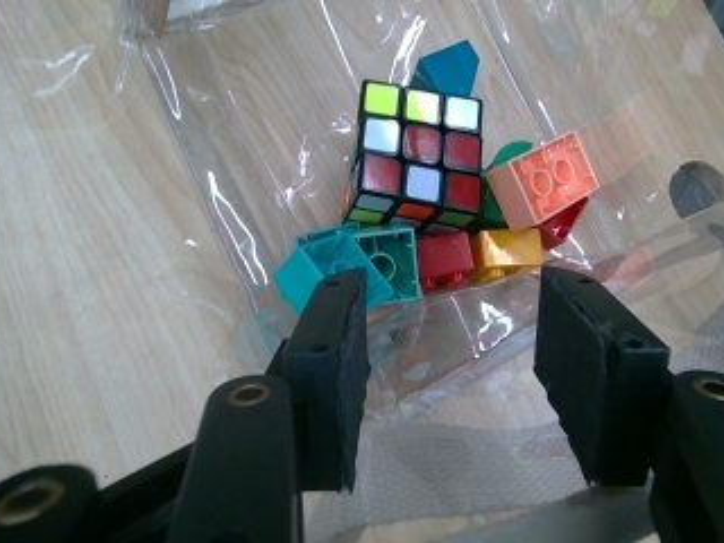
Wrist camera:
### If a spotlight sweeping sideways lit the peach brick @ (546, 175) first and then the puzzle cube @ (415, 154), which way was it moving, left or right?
left

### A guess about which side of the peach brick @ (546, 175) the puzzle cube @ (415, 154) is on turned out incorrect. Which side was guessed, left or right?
right

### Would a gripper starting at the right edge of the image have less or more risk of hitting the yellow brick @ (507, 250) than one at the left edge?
more

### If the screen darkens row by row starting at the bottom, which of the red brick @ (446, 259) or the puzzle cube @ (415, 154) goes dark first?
the red brick

